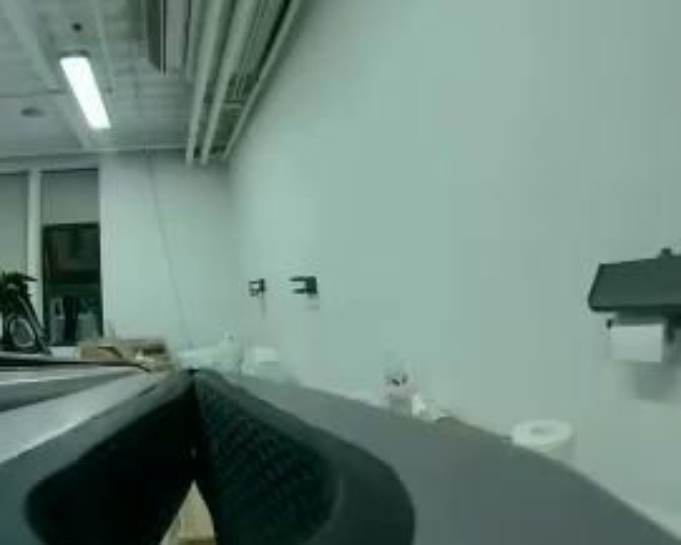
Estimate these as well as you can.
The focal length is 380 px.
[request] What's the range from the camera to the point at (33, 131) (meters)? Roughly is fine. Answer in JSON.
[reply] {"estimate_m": 2.7}
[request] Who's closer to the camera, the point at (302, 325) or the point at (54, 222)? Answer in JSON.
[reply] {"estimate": "point at (302, 325)"}
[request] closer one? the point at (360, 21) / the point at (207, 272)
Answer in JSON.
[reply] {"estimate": "point at (360, 21)"}
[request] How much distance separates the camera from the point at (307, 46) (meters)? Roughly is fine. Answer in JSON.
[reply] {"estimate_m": 1.8}
